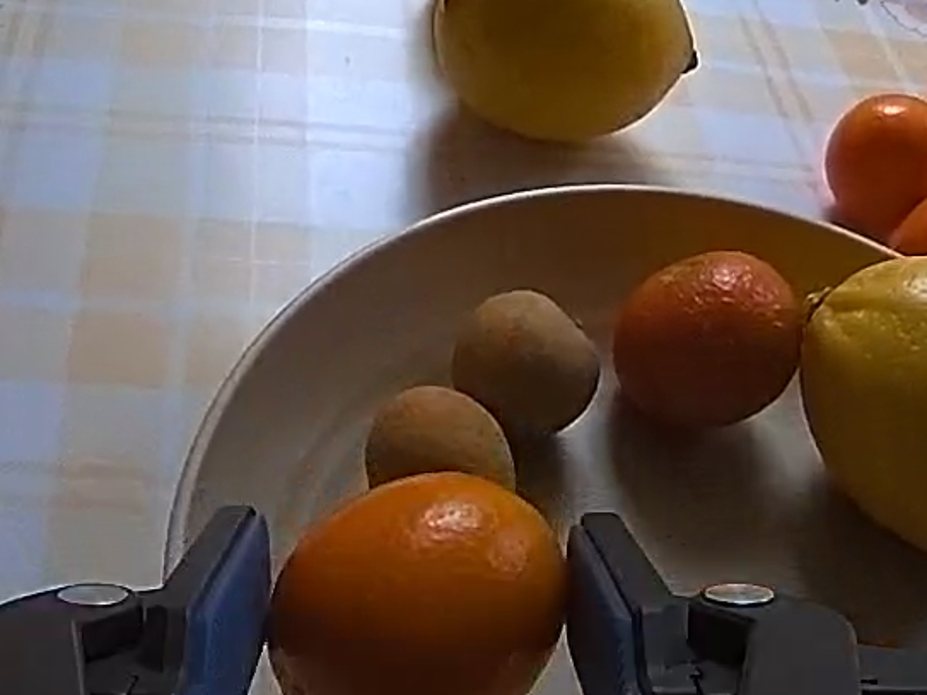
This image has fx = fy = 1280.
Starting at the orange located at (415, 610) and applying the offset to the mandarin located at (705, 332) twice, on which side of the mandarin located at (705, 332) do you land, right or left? right
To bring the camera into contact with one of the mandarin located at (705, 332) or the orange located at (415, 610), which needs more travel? the mandarin
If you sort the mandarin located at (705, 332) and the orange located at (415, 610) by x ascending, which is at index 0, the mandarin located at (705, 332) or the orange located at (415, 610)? the orange
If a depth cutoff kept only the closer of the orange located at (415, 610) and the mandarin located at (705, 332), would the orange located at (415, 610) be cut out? no
